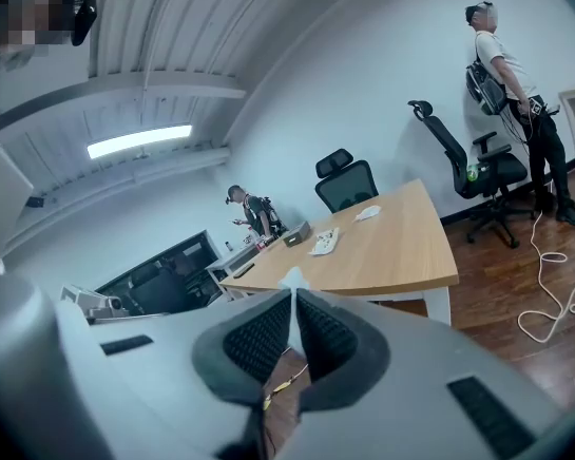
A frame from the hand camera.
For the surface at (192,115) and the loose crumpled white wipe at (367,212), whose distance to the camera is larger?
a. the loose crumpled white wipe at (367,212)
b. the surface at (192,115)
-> b
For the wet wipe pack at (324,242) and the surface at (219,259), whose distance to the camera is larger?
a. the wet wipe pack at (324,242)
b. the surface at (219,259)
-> b
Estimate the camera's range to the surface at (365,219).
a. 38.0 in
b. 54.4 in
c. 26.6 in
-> c
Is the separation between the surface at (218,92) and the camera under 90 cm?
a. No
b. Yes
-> a
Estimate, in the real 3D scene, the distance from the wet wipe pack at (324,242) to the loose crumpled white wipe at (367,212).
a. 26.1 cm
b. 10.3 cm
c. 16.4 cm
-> a
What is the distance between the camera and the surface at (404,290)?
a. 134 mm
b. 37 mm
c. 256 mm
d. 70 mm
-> c
